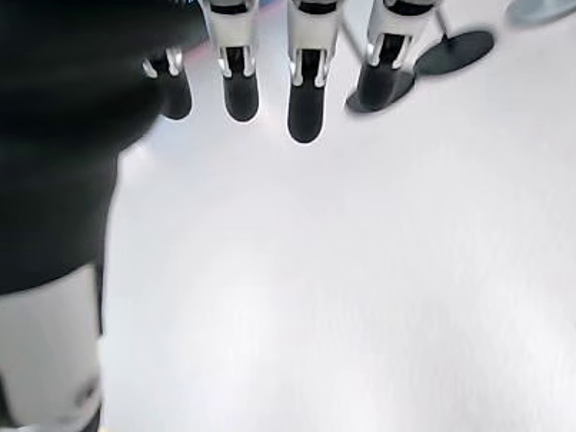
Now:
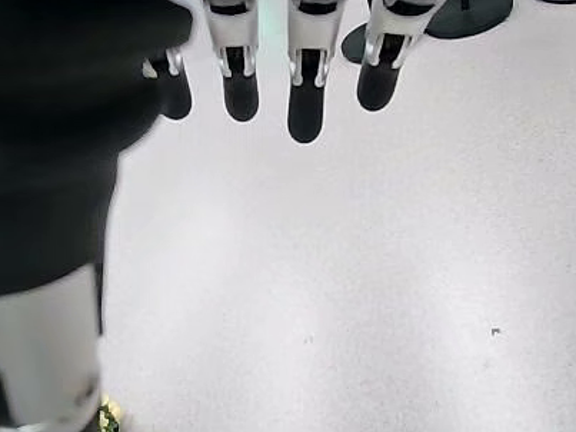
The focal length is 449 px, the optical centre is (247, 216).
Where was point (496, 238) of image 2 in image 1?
[549, 233]
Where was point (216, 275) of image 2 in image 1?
[268, 328]
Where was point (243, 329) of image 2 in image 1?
[308, 376]
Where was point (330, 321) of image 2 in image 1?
[399, 349]
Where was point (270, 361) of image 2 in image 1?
[345, 403]
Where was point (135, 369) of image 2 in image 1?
out of view
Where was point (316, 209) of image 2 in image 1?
[356, 245]
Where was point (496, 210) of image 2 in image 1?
[540, 208]
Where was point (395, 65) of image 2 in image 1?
on the gripper
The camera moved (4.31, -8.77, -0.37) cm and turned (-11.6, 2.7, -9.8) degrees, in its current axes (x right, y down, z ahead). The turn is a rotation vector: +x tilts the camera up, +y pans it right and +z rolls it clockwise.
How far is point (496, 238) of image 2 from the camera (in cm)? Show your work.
Match in image 1: (549, 233)
Lens distortion: small
Corrected for the turn = (549, 233) rotated by (11.6, -2.7, 9.8) degrees = (520, 191)
Parallax in y = 191 - 238 = -47 px
Pixels from centre = 191 - 216 = -25 px
Depth = (focal length * move down - pixels from centre * move ahead) / parallax = (449 * (-8.77) - (-25) * (-0.37)) / (-47) = (-3937.73 - 9.25) / (-47) = -3946.98 / (-47) = 84.0 cm
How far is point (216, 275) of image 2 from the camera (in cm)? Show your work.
Match in image 1: (268, 328)
Lens distortion: small
Corrected for the turn = (268, 328) rotated by (11.6, -2.7, 9.8) degrees = (235, 235)
Parallax in y = 235 - 275 = -40 px
Pixels from centre = 235 - 216 = 19 px
Depth = (focal length * move down - pixels from centre * move ahead) / parallax = (449 * (-8.77) - 19 * (-0.37)) / (-40) = (-3937.73 - (-7.03)) / (-40) = -3930.7 / (-40) = 98.3 cm
